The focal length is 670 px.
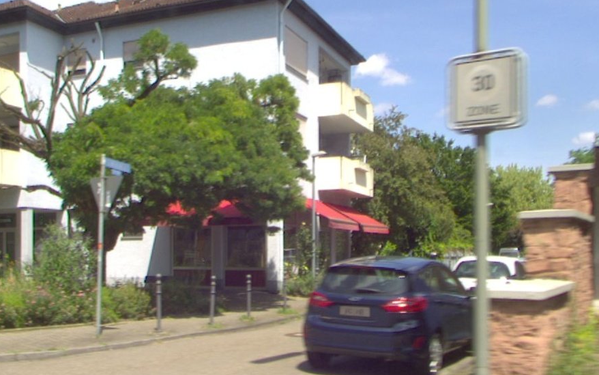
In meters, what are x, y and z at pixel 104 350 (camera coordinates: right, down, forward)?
(-3.19, 2.55, 10.53)

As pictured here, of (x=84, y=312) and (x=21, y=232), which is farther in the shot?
(x=21, y=232)

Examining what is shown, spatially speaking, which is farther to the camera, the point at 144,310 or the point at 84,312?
the point at 144,310

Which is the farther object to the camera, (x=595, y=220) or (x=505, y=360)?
(x=595, y=220)

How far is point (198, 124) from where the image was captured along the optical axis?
14.8 metres

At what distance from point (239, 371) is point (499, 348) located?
130 inches

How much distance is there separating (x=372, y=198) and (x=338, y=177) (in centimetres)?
412

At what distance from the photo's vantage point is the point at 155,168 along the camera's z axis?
13.6 metres

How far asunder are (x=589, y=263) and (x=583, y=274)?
2.24 ft

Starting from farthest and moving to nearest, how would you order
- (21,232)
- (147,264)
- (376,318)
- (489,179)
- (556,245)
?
(489,179), (21,232), (147,264), (556,245), (376,318)

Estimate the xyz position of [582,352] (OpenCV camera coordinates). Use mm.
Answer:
(3609, 2029, 8721)

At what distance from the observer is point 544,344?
6.91 meters

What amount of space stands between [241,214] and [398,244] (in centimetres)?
1621

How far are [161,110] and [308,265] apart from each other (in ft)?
28.0

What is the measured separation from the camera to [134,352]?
1042 cm

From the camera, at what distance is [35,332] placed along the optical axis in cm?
1154

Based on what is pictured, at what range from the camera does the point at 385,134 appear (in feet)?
107

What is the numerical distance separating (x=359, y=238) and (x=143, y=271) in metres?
9.21

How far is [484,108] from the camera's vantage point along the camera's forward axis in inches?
271

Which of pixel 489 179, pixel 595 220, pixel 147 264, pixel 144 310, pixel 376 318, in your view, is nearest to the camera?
pixel 376 318

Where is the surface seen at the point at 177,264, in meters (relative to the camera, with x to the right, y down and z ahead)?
(-4.51, 2.71, 24.17)

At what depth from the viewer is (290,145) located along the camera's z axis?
18811 millimetres

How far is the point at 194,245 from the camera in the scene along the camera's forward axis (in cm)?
2561
